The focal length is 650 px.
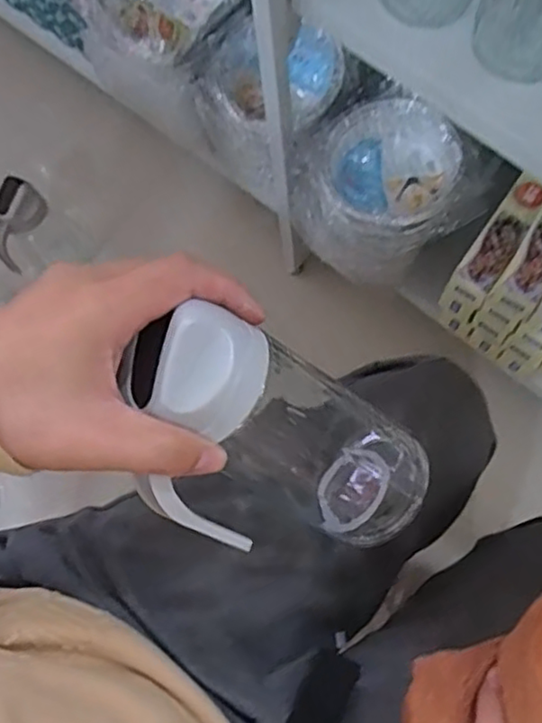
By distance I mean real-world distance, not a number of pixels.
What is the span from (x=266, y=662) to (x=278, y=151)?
21.91 inches

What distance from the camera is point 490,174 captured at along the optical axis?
0.881 meters

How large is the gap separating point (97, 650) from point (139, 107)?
75.2 cm

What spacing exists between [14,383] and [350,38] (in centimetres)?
48.7

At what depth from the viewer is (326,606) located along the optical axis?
1.497 ft

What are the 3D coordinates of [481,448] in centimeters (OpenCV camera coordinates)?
(15.9, 6.6, 47.6)

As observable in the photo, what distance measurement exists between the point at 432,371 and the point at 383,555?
139 millimetres

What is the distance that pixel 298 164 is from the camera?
74.9 centimetres

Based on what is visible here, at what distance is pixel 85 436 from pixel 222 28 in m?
0.655

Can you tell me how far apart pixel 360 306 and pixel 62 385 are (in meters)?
0.750

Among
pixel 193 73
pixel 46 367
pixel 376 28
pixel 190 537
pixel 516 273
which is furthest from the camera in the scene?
pixel 193 73

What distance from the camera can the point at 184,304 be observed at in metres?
0.285

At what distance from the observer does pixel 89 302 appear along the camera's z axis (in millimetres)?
271

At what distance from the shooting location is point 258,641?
0.439 metres

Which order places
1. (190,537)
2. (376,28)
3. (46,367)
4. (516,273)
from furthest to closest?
(516,273) → (376,28) → (190,537) → (46,367)

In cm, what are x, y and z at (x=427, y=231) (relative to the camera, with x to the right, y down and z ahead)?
(17.4, -14.0, 73.5)

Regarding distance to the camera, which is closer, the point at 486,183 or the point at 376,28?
the point at 376,28

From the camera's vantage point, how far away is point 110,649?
1.221 ft

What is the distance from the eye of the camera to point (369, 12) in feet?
1.984

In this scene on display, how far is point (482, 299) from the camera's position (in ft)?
2.377

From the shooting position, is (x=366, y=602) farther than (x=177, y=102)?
No

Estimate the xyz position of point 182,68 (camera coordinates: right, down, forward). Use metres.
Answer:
(-0.094, -0.319, 0.797)
